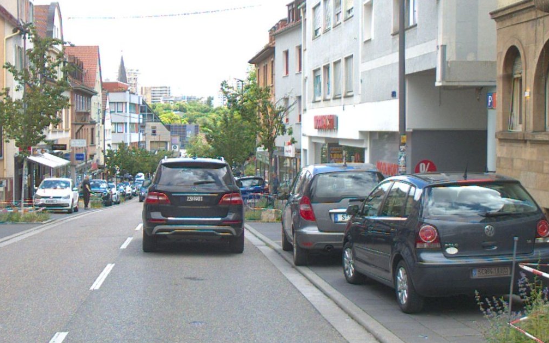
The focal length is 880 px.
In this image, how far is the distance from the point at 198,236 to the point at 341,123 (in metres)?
21.2

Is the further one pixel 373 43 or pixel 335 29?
pixel 335 29

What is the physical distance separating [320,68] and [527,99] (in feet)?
77.2

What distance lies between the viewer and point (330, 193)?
46.9ft

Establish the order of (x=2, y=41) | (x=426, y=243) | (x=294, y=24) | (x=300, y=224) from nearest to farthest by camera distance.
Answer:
(x=426, y=243)
(x=300, y=224)
(x=2, y=41)
(x=294, y=24)

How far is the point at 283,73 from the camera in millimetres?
55548

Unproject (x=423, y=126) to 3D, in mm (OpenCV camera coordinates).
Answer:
(4394, -1272, 26599)

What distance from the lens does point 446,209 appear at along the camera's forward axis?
964cm

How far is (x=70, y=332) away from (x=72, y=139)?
2704 inches

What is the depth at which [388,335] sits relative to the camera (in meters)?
8.52

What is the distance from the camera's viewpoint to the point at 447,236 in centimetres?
940

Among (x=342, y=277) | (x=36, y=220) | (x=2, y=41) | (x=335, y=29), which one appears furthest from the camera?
(x=2, y=41)

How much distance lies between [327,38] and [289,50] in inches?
609

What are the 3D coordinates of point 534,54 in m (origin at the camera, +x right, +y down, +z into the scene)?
(5.10, -2.20, 17.86)

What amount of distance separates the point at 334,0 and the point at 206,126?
49.5ft

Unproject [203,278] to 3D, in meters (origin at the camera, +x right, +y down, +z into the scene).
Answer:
(-1.03, 1.48, 12.72)

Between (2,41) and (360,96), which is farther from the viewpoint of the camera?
(2,41)

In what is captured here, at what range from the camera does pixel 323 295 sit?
11318mm

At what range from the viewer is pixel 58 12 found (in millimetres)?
64656

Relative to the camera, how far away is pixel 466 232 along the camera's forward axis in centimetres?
937

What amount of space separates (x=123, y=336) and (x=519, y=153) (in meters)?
12.4

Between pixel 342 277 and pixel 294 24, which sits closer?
pixel 342 277

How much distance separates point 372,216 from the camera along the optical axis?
11606 millimetres
